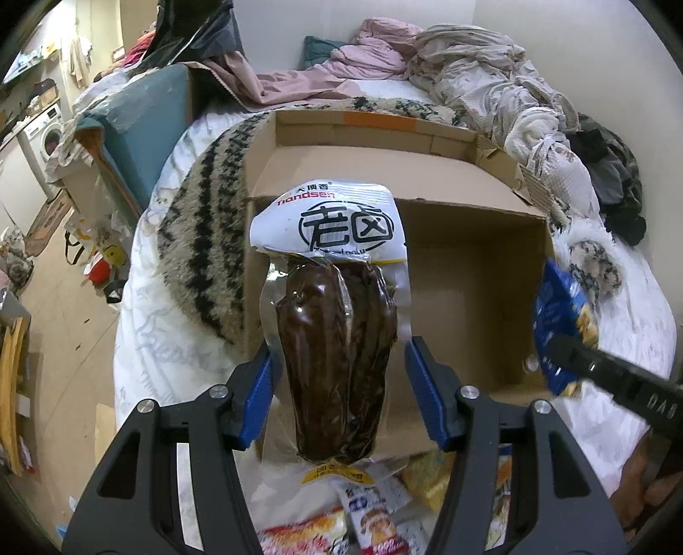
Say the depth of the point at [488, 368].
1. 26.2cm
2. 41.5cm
1.
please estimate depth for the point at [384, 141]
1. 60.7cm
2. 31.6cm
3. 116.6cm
2.
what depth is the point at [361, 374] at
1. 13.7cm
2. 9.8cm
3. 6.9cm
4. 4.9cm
2.
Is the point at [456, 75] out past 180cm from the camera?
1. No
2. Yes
1.
